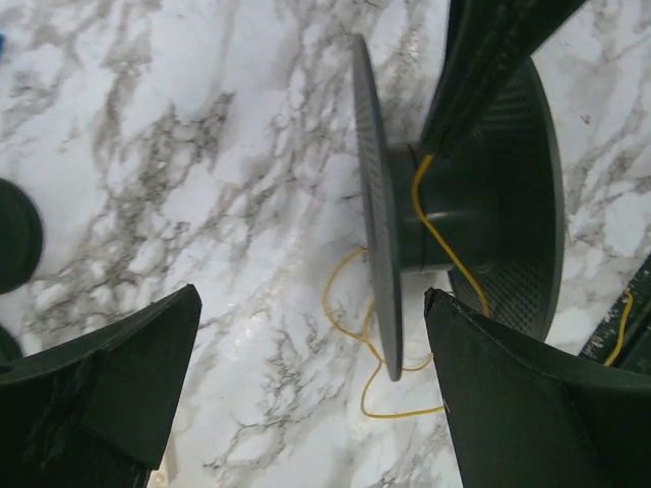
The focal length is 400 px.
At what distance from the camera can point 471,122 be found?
4.67 inches

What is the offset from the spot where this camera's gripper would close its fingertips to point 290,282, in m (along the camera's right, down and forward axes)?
(-0.027, 0.011, 0.204)

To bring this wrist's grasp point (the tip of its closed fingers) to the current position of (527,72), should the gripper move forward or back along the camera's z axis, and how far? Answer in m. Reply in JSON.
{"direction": "forward", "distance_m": 0.022}

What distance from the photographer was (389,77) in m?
0.341

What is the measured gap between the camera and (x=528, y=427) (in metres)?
0.075

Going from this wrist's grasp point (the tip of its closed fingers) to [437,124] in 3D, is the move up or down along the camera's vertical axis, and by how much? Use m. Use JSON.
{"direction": "up", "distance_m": 0.057}

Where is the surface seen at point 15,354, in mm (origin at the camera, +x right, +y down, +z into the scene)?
(-287, 97, 362)

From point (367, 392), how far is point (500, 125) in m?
0.253

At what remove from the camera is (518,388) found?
0.079 meters

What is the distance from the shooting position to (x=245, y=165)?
35.1 centimetres

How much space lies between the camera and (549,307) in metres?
0.165

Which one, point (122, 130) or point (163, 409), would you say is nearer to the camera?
point (163, 409)

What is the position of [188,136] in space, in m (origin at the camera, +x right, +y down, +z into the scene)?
(-0.124, -0.099, 0.352)

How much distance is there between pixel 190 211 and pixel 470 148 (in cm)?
24.5

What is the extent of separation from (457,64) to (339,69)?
25.8cm

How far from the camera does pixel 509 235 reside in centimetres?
19.9

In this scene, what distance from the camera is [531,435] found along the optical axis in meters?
0.073

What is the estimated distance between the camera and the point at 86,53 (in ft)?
1.158

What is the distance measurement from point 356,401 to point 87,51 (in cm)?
39.5

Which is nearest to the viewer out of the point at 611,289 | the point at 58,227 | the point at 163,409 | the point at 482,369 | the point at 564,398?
the point at 564,398

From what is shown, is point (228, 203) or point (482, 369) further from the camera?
point (228, 203)

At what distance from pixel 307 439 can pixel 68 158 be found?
0.336 metres

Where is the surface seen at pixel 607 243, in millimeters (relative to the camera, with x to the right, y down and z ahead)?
(240, -5, 338)

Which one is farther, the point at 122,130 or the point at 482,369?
the point at 122,130

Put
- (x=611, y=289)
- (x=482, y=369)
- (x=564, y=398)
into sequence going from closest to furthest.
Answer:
(x=564, y=398) < (x=482, y=369) < (x=611, y=289)

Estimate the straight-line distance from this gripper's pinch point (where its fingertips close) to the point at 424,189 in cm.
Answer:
10.0
